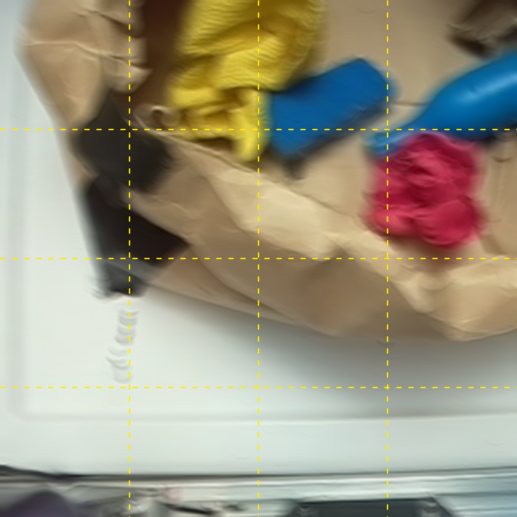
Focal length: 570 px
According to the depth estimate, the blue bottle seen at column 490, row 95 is 26.3 cm from the camera.
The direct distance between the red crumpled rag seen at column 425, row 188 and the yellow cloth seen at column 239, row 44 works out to 10.6 cm.
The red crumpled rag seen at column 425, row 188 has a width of 4.8 cm.
